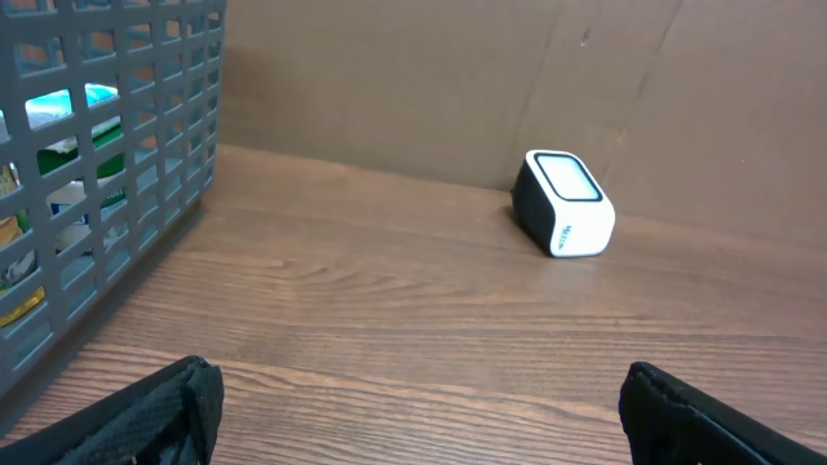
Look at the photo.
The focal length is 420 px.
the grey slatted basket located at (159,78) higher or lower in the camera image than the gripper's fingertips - higher
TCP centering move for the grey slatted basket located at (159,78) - left by 7 inches, then up by 2 inches
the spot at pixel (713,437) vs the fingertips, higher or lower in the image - lower
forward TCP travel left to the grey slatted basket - 9 inches
